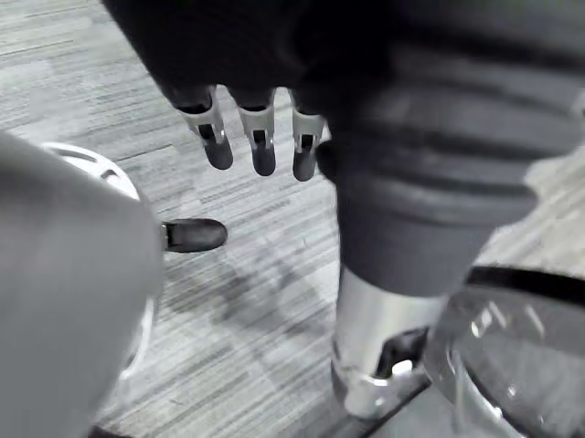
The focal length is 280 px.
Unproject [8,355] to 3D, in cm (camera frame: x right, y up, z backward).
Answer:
(-11.5, -5.0, -10.8)

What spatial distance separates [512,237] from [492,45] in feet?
3.220

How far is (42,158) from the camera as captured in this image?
0.129 metres

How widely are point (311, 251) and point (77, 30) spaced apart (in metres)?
0.639

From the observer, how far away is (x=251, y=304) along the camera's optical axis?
0.580 metres

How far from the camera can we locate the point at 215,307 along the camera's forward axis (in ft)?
1.834

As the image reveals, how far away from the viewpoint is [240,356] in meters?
0.564

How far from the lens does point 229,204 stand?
0.585 metres

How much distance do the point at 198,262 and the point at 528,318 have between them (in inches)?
20.15

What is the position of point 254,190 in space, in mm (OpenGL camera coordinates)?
(-98, 85, -603)

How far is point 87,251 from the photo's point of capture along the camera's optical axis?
0.455 feet

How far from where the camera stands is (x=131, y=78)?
1.803 ft

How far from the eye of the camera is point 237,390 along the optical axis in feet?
1.823

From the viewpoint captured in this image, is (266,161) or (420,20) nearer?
(420,20)

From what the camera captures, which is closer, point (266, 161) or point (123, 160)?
point (266, 161)

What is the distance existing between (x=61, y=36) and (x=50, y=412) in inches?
27.09

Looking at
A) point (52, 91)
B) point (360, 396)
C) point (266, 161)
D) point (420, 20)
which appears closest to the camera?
point (420, 20)

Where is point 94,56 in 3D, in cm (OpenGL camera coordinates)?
(-39.7, 33.8, -53.5)

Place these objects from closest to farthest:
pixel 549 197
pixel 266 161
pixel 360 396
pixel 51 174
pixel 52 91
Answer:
pixel 360 396 < pixel 51 174 < pixel 266 161 < pixel 52 91 < pixel 549 197

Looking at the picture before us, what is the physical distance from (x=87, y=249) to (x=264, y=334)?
0.491m

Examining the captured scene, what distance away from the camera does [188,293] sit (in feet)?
1.796

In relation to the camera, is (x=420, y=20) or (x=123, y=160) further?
(x=123, y=160)

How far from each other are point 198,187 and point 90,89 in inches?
10.56
